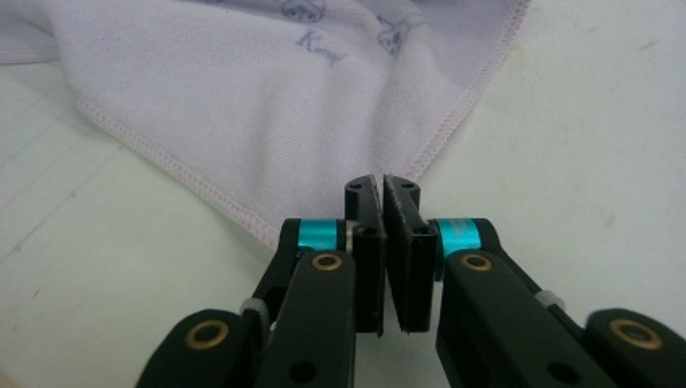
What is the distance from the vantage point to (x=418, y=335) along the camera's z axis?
87 millimetres

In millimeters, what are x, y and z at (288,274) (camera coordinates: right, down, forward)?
(-11, 17, 73)

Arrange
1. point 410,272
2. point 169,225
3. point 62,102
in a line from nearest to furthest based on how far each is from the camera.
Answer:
1. point 410,272
2. point 169,225
3. point 62,102

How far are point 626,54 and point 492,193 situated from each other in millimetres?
97

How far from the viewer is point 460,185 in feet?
0.399

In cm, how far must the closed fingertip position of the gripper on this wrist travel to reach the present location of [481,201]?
3.9

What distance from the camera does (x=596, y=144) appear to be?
12.7 centimetres

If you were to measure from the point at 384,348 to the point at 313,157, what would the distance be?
0.202ft

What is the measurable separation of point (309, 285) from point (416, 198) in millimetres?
43

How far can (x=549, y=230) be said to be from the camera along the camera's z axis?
112 mm

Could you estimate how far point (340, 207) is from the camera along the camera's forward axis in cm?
10.7

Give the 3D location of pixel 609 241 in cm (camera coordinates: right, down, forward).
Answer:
(8.3, 1.5, 10.9)

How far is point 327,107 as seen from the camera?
131 millimetres

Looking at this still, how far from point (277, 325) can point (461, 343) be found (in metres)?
0.035

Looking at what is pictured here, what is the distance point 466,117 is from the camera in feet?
0.449

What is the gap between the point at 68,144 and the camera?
14.5cm

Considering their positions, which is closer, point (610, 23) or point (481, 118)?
point (481, 118)

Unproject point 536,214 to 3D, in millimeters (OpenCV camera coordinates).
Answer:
(64, 7, 115)

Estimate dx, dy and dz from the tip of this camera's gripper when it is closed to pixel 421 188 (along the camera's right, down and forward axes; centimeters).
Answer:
(1.8, -0.8, 0.9)

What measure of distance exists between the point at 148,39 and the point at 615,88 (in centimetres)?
19.5

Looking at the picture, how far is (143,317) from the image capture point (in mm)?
109

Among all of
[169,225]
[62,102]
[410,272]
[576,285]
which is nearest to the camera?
[410,272]

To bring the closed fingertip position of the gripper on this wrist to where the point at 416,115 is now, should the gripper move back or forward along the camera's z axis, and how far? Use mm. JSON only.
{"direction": "forward", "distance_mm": 24}

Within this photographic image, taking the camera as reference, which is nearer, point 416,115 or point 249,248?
point 249,248

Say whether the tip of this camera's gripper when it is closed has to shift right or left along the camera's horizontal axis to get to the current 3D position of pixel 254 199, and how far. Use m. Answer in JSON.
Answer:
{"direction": "left", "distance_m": 0.036}

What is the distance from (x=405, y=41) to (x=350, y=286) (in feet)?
0.428
